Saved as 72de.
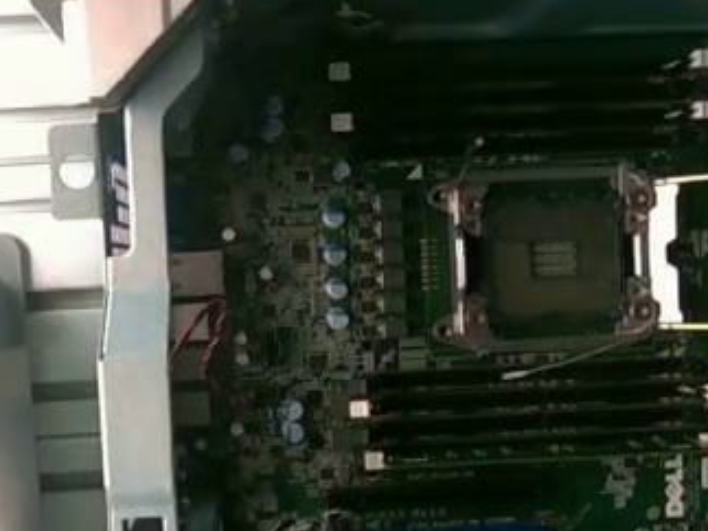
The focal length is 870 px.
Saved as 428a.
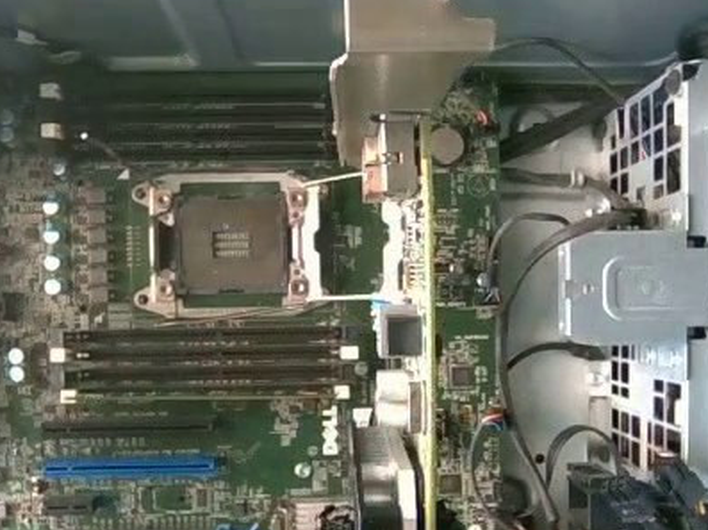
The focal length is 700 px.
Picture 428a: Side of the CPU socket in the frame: left.
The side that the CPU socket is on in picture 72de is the right.
